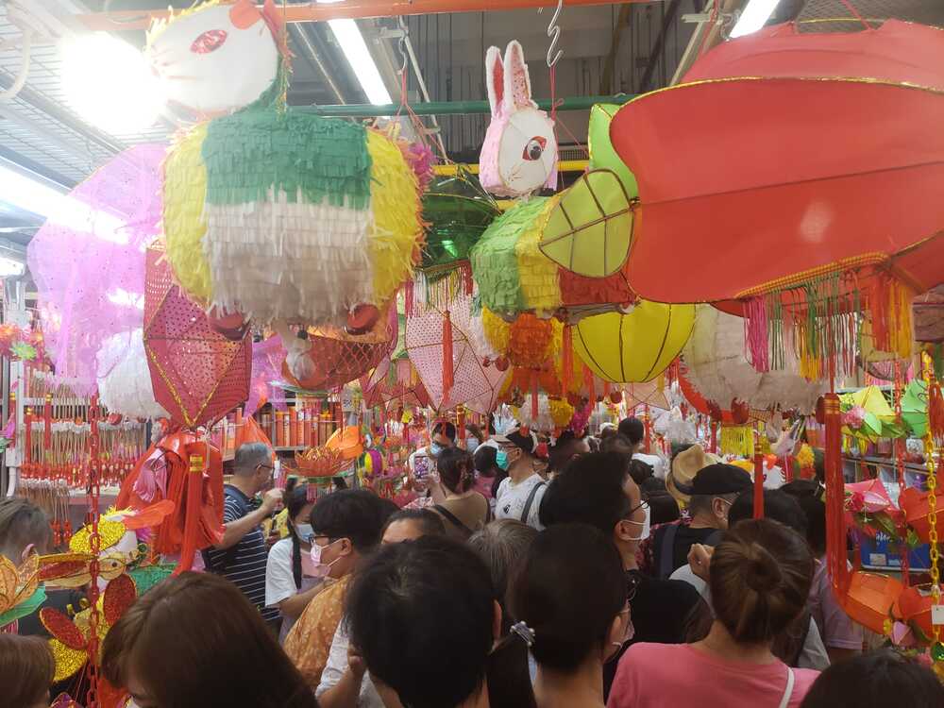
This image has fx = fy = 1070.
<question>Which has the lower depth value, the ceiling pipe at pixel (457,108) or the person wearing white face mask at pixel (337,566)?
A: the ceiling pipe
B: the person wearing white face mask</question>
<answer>B: the person wearing white face mask</answer>
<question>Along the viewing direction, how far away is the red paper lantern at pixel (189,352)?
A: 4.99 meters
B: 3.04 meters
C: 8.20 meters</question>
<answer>B: 3.04 meters</answer>
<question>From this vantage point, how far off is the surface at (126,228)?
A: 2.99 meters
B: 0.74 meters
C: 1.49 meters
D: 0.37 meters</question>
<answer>A: 2.99 meters</answer>
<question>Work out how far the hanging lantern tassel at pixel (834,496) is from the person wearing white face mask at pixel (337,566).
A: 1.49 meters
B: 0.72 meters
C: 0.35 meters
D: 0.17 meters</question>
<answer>A: 1.49 meters</answer>
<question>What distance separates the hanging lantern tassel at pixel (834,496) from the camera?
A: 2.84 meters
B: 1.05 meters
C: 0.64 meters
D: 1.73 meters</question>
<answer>A: 2.84 meters</answer>
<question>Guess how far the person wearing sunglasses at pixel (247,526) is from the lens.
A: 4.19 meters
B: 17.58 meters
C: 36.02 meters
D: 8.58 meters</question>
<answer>A: 4.19 meters</answer>
